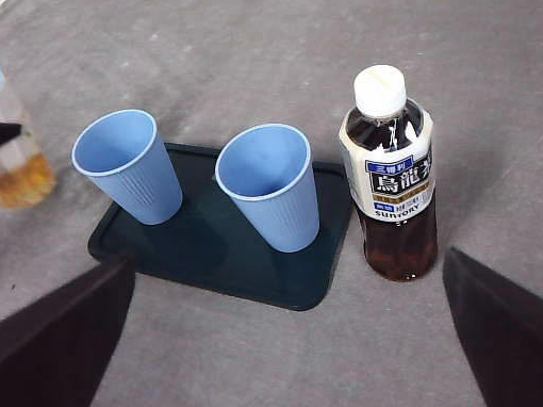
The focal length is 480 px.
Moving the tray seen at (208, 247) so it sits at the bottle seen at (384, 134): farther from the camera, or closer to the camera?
Closer.
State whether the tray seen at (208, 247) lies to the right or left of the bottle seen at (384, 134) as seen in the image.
Left.
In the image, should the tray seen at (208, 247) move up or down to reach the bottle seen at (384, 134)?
Up.
